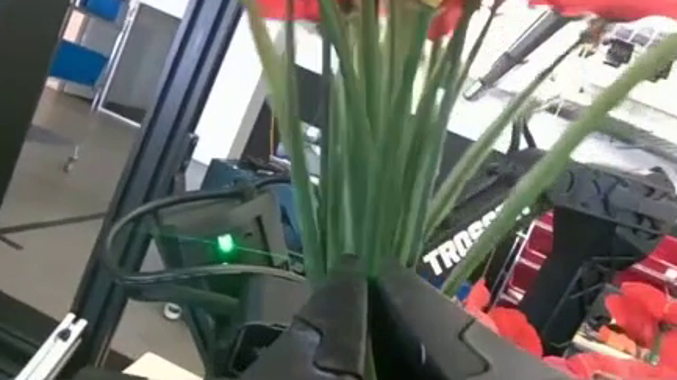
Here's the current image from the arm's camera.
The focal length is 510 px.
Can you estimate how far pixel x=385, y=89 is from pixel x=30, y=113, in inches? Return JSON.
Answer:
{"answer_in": 116.9}
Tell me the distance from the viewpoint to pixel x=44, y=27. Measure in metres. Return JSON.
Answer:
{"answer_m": 2.412}
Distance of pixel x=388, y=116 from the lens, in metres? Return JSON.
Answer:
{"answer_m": 0.106}
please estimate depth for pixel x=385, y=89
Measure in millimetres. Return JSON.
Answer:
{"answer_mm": 104}
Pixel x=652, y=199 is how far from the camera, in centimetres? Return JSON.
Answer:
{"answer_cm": 40.6}
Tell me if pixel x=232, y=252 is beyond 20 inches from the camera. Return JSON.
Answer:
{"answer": false}
